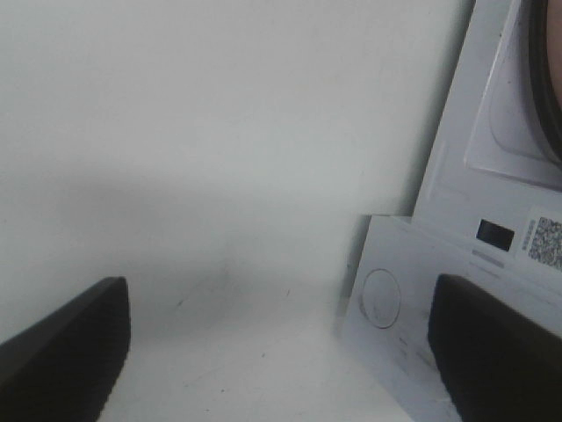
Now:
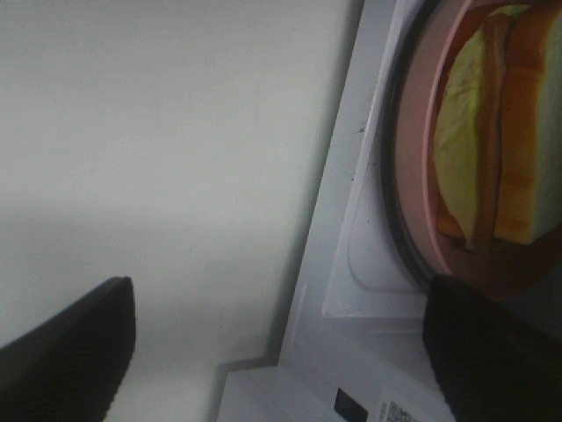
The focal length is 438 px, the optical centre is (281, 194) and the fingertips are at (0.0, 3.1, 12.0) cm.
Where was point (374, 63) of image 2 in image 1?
out of view
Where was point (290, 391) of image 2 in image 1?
[432, 228]
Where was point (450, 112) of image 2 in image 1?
out of view
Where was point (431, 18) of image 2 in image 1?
out of view
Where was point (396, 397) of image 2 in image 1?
[546, 213]
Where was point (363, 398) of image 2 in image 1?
[509, 221]
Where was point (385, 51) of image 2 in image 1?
out of view
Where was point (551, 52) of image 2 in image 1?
out of view
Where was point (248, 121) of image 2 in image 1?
out of view
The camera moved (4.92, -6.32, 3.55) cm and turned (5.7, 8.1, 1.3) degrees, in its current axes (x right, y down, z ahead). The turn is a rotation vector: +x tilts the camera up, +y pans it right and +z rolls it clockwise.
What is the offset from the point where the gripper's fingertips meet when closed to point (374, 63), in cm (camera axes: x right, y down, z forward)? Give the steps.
In image 1: out of view, so can't triangulate
Depth by eye: about 24.6 cm
Right of the camera = (x - centre x) * depth / focal length = (374 - 281) * 24.6 / 438 = 5.2 cm
Down from the camera = (y - centre y) * depth / focal length = (63 - 194) * 24.6 / 438 = -7.4 cm
Offset = (right, down, depth) - fingertips = (5.2, -7.4, 24.6) - (0.0, 3.1, 12.0) = (5.2, -10.5, 12.6) cm
Would closing now pinch that exact spot? no
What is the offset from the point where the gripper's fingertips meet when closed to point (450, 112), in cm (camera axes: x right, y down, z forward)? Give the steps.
In image 1: out of view, so can't triangulate
Depth by eye: about 26.0 cm
Right of the camera = (x - centre x) * depth / focal length = (450 - 281) * 26.0 / 438 = 10.0 cm
Down from the camera = (y - centre y) * depth / focal length = (112 - 194) * 26.0 / 438 = -4.9 cm
Offset = (right, down, depth) - fingertips = (10.0, -4.9, 26.0) - (0.0, 3.1, 12.0) = (10.0, -8.0, 14.0) cm
Would closing now pinch that exact spot? no
